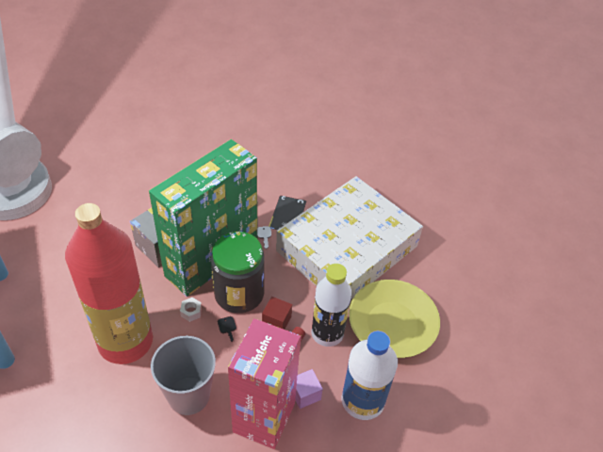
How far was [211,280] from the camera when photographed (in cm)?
117.1

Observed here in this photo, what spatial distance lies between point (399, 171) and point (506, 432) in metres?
0.559

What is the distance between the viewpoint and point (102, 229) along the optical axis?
866mm

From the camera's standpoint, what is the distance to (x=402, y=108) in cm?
149.3

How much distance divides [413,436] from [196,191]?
48.8 centimetres

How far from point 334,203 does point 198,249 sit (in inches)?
10.83

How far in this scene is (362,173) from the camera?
4.450ft

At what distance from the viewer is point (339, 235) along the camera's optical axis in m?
1.172

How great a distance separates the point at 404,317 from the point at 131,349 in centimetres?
44.7

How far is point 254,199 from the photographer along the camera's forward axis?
1.127 m

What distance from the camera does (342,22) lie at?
170.0 cm

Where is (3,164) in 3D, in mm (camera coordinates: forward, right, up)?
(1146, -504, 104)

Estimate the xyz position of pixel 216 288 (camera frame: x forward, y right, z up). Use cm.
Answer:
(110.0, -13.9, -10.2)

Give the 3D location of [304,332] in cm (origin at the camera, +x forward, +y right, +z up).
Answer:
(109.3, 0.5, -17.3)

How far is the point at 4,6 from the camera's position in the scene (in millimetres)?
1671

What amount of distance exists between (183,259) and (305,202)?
1.036 feet

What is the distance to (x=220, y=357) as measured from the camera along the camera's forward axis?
1.075m
